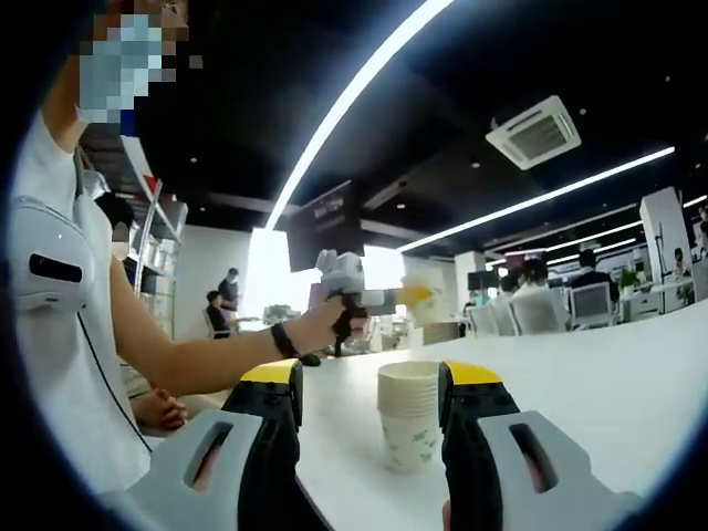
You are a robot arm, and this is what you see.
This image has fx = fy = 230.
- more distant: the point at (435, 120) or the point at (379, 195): The point at (379, 195).
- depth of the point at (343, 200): 3.6 ft.
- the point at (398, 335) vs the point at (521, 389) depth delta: 14.3 ft.
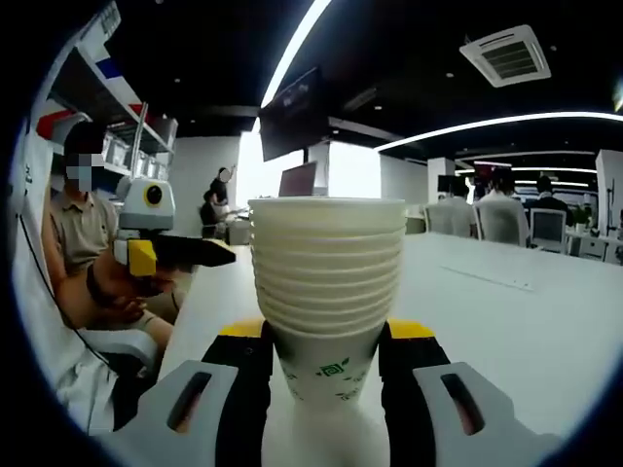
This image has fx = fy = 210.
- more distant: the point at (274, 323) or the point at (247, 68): The point at (247, 68).
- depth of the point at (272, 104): 3.5 ft.
